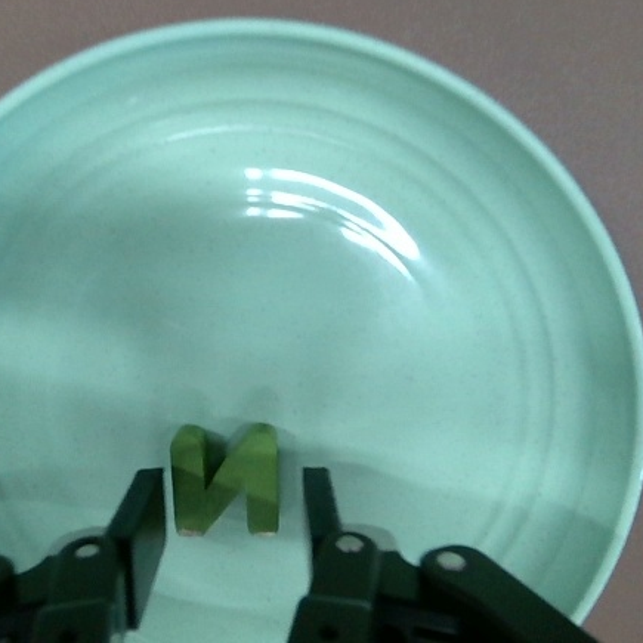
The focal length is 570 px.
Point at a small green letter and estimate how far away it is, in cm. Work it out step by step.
Position in the image: (209, 487)
Edges: (174, 480), (277, 478)
Size in the image = sqrt((277 - 174)**2 + (480 - 478)**2) = 103 px
Real size ~ 2.8 cm
Depth = focal length * real size / size in the image = 570 * 2.8 / 103 = 15.5 cm
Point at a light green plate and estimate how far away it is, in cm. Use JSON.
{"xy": [228, 225], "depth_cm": 15.2}
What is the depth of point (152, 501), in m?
0.14
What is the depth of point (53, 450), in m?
0.16
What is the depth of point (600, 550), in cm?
14.2
